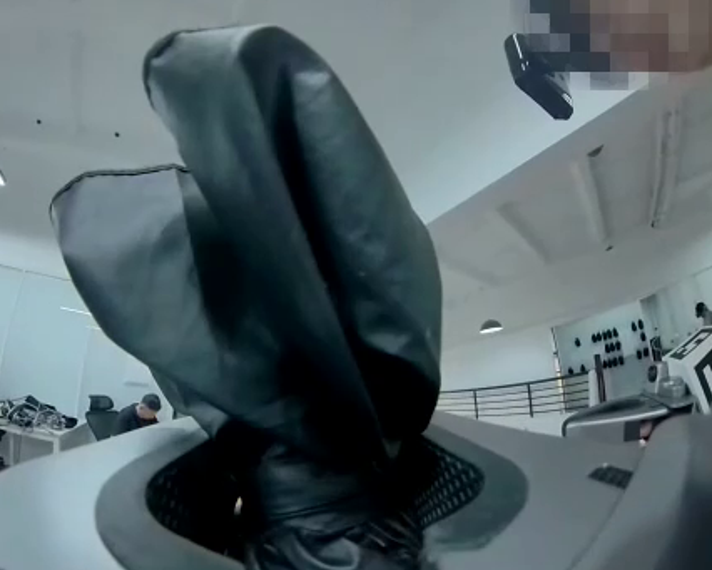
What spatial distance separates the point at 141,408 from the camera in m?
1.662

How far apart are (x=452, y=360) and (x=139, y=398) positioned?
8.406 meters

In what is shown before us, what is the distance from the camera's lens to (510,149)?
1.139 metres

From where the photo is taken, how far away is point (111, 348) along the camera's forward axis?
2.022m

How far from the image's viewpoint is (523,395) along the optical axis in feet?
20.620

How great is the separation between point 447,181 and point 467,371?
7.774 meters

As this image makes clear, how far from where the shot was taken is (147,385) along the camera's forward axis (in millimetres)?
2190

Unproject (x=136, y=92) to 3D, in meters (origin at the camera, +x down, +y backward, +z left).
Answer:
(-1.887, -1.478, 1.970)

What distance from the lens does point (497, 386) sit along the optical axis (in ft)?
22.249

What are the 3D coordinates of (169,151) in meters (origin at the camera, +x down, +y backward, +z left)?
(-1.558, -2.166, 2.031)

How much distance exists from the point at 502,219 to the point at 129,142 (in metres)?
5.832

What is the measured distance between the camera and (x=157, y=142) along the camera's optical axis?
2031 millimetres

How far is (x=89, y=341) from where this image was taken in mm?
1862

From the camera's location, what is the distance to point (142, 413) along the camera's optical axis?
165.6 centimetres

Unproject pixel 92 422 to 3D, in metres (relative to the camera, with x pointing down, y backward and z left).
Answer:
(1.325, -1.391, 2.406)
